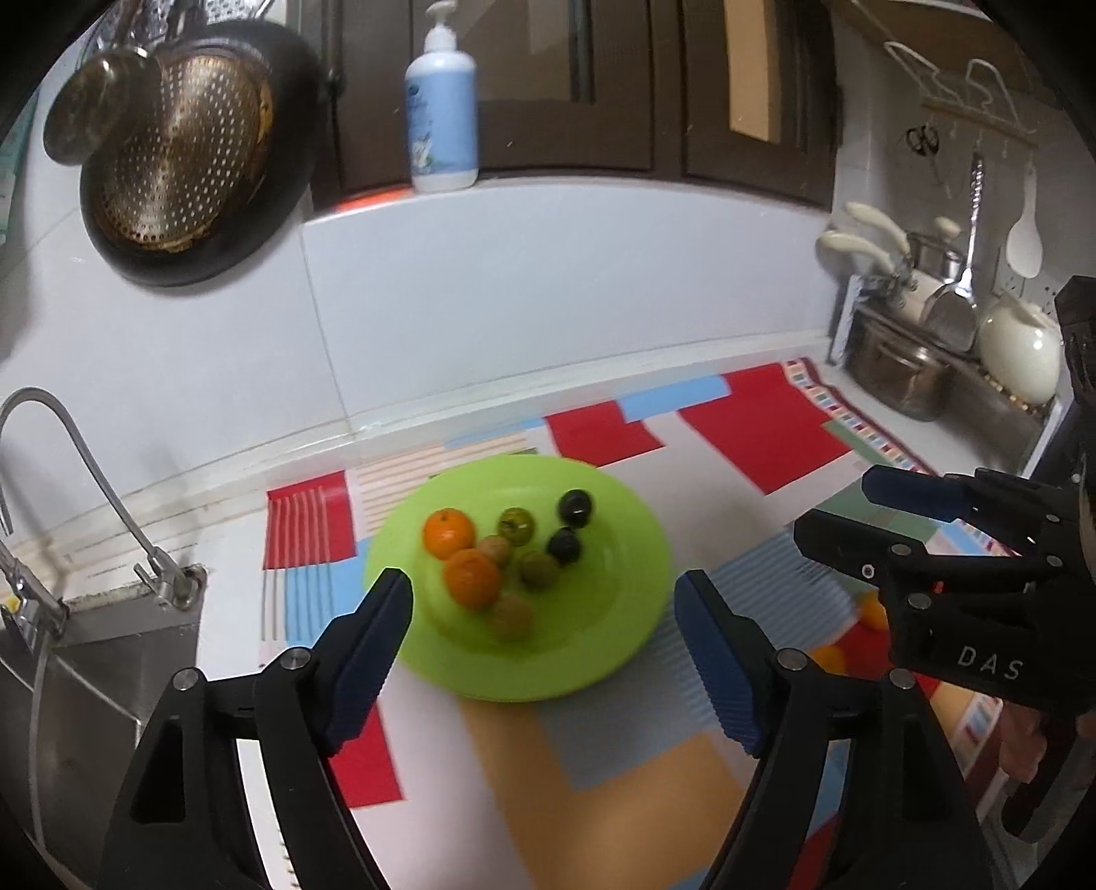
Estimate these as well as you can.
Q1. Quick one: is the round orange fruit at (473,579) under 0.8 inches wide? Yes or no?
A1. No

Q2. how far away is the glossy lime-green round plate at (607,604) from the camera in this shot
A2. ~10.5 inches

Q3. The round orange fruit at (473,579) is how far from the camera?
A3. ~9.9 inches

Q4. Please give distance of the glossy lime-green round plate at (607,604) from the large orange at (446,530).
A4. ~4.8 inches

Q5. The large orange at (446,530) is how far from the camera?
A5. ~11.3 inches

